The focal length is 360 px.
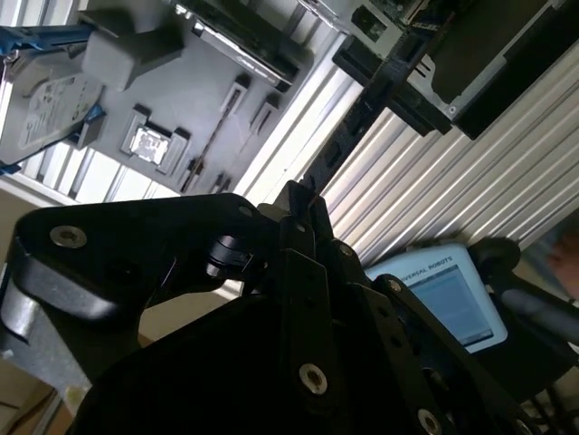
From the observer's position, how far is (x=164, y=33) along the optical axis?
13.14 inches

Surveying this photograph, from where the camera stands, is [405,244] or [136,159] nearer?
[136,159]

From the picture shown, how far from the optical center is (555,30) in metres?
0.197

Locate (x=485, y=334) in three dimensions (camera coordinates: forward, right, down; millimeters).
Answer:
(521, 289, 173)

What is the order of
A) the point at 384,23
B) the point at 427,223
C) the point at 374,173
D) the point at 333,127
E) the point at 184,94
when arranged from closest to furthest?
the point at 384,23 → the point at 184,94 → the point at 333,127 → the point at 374,173 → the point at 427,223

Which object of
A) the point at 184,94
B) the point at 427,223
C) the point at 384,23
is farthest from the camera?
the point at 427,223

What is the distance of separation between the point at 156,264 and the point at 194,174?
1.090 feet

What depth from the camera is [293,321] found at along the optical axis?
7.2 centimetres

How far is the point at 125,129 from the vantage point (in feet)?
1.247

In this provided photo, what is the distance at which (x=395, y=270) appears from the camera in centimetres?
46.1

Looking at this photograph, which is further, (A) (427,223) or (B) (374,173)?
(A) (427,223)

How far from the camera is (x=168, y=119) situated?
15.13 inches

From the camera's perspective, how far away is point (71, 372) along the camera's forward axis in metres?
0.062

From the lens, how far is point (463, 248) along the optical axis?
0.447m

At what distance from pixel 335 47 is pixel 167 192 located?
0.255 metres

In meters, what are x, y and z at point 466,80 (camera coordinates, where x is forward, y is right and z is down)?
(0.220, 0.110, -0.085)

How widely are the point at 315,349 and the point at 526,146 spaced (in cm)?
44.6

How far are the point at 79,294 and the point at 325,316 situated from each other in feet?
0.161

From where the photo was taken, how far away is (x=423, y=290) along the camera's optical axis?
483 millimetres

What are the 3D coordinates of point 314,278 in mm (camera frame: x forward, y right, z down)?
(90, 6, 15)

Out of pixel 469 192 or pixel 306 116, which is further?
pixel 469 192

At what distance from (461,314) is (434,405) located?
0.497 m

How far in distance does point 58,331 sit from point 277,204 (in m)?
0.094
